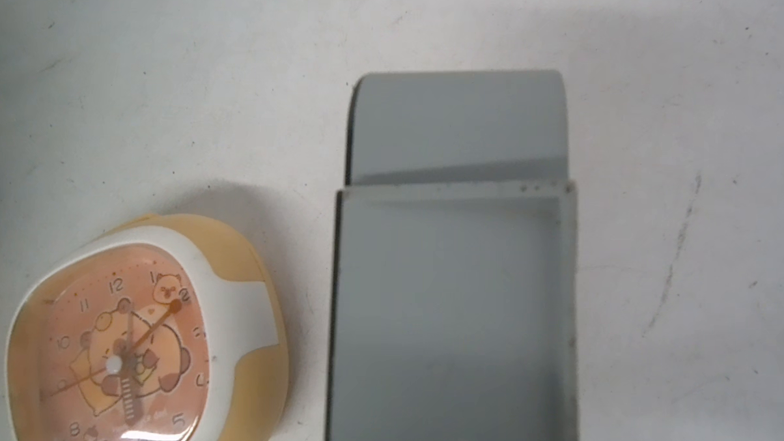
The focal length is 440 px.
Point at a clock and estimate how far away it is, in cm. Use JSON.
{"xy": [145, 361], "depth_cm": 14.8}
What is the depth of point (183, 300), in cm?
15.0
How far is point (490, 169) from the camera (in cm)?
8.0
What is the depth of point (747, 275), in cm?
16.0
